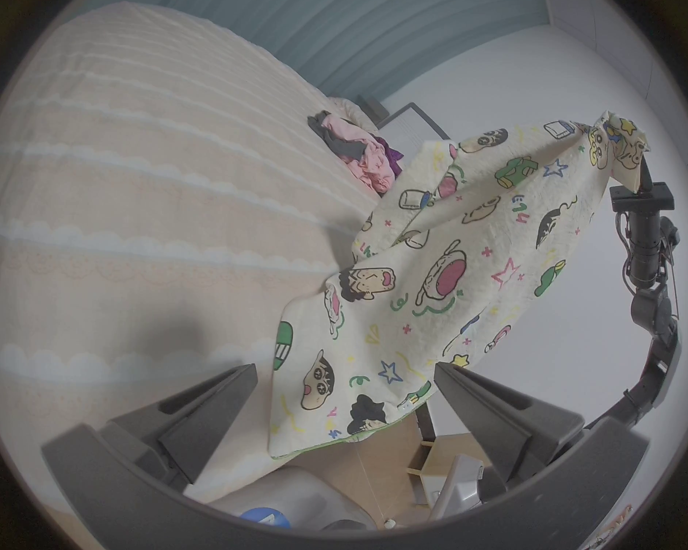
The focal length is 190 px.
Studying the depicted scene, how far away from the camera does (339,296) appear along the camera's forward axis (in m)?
0.197

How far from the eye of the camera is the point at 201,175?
132 mm

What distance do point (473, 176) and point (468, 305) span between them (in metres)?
0.121

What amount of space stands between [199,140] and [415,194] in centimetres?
22.6

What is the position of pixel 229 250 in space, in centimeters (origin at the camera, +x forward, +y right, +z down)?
(13.3, -9.0, -1.9)

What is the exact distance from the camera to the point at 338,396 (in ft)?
0.499

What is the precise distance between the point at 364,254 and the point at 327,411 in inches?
6.26

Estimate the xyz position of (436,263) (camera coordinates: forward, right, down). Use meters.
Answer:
(0.151, 0.079, -0.010)

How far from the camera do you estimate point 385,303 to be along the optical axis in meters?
0.182

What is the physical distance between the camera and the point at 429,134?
101.4 cm

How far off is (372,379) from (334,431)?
6.1 centimetres

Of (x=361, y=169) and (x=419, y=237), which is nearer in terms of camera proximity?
(x=419, y=237)

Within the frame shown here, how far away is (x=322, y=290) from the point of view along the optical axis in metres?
0.198

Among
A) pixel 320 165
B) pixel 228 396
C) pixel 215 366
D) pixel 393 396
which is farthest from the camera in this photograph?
pixel 320 165

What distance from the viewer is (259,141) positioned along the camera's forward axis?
21.6cm

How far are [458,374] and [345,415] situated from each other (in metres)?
0.124

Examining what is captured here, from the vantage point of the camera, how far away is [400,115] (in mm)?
1138

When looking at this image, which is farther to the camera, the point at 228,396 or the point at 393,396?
the point at 393,396

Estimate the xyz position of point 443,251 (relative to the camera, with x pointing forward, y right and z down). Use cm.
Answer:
(15.0, 8.5, -2.0)

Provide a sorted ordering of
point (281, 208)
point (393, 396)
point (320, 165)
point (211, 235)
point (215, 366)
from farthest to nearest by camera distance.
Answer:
point (320, 165) > point (281, 208) > point (393, 396) > point (211, 235) > point (215, 366)

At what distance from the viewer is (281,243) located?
7.11 inches

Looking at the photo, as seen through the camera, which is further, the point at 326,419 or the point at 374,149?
the point at 374,149

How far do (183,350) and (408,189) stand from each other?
0.211m
